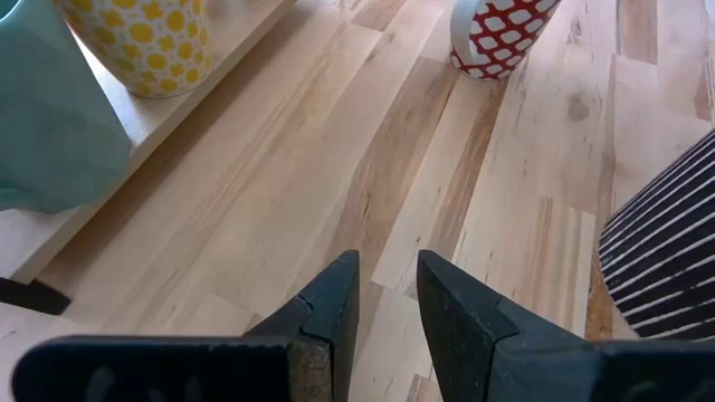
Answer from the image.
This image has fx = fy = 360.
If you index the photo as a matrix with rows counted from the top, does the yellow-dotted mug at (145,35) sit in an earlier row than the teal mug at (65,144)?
Yes

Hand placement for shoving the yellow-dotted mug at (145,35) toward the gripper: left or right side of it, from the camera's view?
Left

